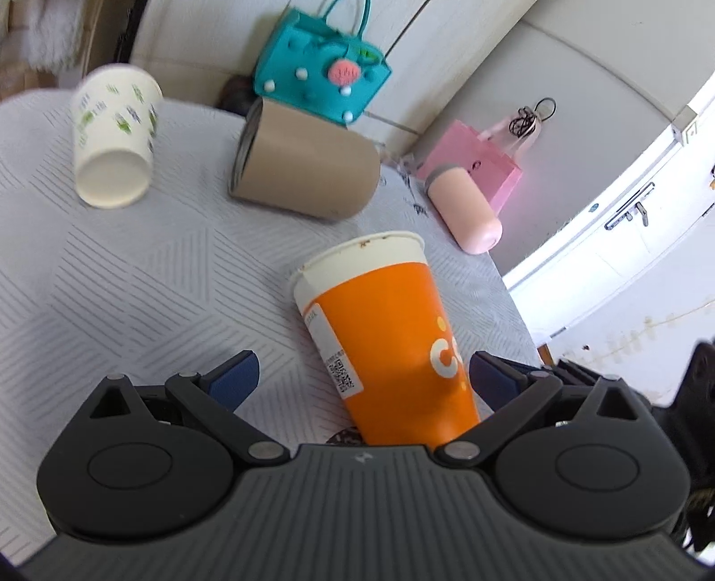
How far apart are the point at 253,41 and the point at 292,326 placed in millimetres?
840

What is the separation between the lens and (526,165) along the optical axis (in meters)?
0.86

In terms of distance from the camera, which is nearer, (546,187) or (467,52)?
(546,187)

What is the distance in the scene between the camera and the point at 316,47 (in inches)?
23.16

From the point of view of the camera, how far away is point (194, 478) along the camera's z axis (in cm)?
4.7

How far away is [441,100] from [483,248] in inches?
37.29

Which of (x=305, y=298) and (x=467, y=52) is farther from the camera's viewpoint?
(x=467, y=52)

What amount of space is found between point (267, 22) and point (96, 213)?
78.8cm

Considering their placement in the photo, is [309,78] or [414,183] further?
[309,78]

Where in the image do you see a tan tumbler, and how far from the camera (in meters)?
[304,165], 0.210 meters

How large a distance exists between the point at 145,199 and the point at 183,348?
0.11 meters

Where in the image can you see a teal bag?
(322, 67)

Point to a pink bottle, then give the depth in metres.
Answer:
(464, 214), 0.374 metres

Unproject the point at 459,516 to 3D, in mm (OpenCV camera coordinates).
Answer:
(16, 39, 42)

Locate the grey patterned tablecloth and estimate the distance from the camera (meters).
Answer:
(133,277), 0.152 meters

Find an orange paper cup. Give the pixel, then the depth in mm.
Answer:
(393, 349), 150 mm

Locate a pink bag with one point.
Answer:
[473,165]

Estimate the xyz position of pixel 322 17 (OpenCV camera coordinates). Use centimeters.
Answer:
(-9.6, -65.2, 64.3)

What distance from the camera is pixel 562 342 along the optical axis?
1.65m

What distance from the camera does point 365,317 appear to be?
0.15m

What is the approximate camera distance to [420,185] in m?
0.44

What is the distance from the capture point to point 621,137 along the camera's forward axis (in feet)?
2.01

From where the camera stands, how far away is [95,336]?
123mm
